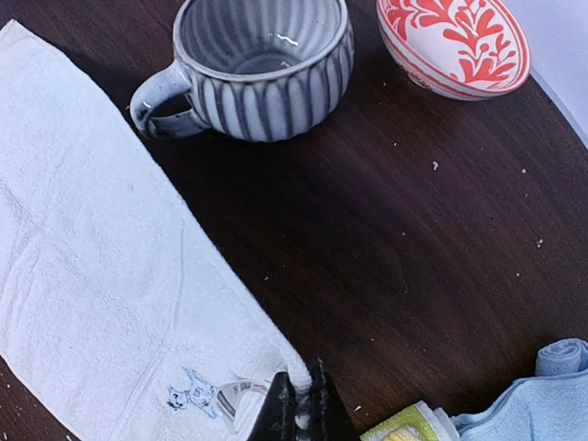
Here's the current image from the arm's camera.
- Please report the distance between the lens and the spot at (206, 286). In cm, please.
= 18.1
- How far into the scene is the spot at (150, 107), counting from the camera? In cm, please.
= 12.9
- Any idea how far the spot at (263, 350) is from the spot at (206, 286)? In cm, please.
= 5.2
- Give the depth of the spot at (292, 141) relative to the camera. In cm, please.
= 19.8
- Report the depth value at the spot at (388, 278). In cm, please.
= 18.9
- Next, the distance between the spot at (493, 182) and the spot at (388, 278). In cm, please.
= 11.2
